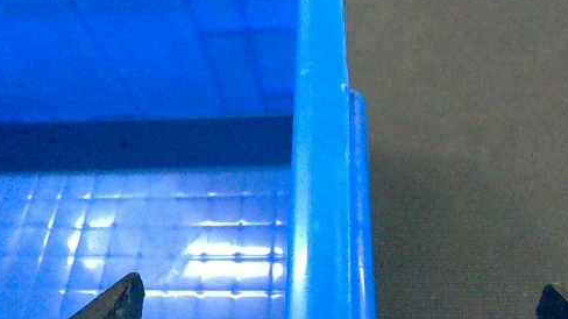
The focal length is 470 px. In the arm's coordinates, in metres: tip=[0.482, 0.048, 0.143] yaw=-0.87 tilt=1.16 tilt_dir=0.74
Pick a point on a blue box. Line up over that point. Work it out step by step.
Blue box: at (133, 101)
Where the gripper would land: (331, 293)
Error right in the picture ≈ -0.135 m
Error up in the picture ≈ 0.198 m
Picture right, in the arm's axes = (cos(yaw), sin(yaw)) = (cos(-0.87), sin(-0.87)) = (0.645, -0.764)
Picture up, in the arm's axes = (-sin(yaw), cos(yaw)) = (0.764, 0.645)
Move = error right * picture right + error up * picture up = -0.135 * (0.645, -0.764) + 0.198 * (0.764, 0.645) = (0.064, 0.231) m
Goal = tip + move = (0.482, 0.048) + (0.064, 0.231) = (0.546, 0.279) m
Distance to move = sqrt(0.064^2 + 0.231^2) = 0.240 m
Lined up to begin with (within 0.02 m)? 0.240 >= 0.02, so no
